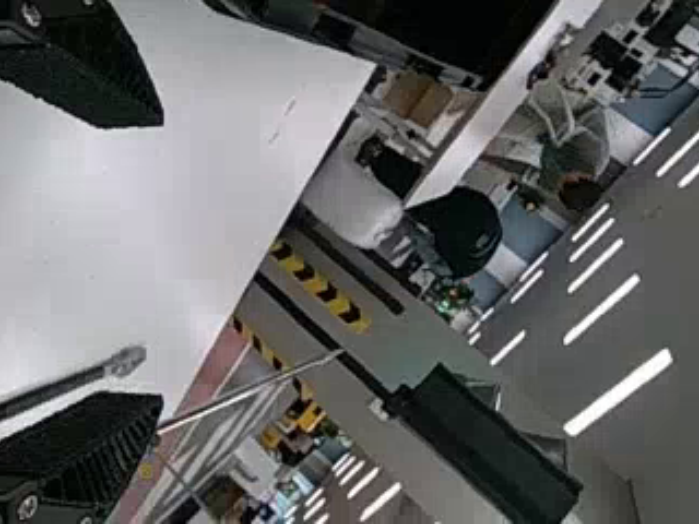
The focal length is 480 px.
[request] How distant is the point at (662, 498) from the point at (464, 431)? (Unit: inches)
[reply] About 68.0 in.
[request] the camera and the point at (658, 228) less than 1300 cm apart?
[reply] yes
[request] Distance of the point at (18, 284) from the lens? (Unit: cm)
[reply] The camera is 35.3 cm from the point at (18, 284).
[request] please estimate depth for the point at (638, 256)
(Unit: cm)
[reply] It's 660.6 cm away.
